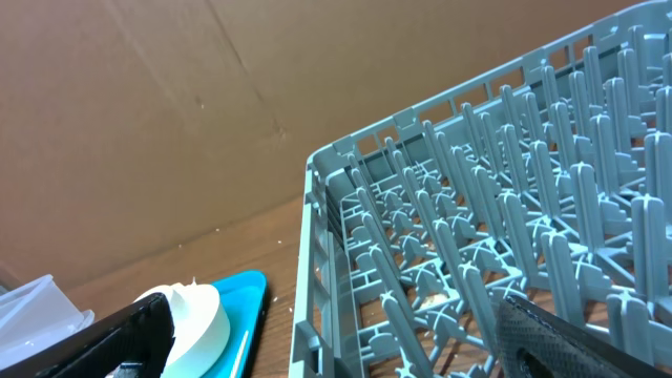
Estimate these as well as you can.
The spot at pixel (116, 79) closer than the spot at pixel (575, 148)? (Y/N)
N

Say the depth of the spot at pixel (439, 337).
~25.5 cm

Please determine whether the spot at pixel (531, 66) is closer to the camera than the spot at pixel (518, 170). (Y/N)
N

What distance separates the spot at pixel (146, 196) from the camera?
~67.8 cm

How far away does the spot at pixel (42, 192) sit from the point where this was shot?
~69.2 cm

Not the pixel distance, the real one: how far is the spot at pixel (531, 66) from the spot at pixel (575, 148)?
~14.0 cm

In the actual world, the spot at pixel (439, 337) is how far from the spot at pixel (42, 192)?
~81.2 cm

